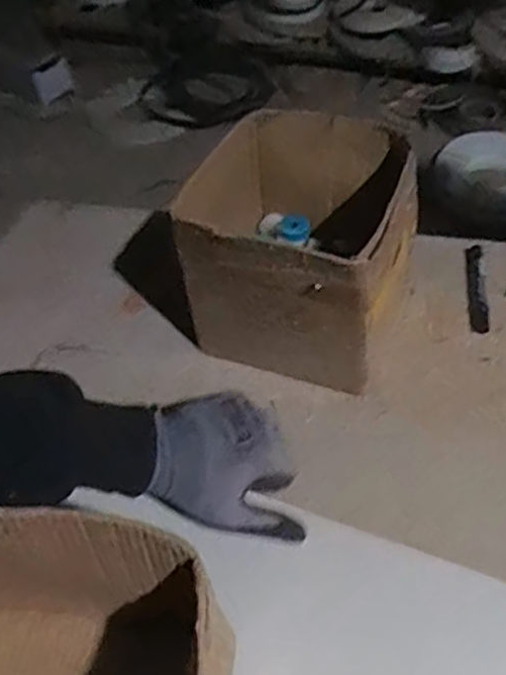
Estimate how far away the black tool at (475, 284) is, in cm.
77.8
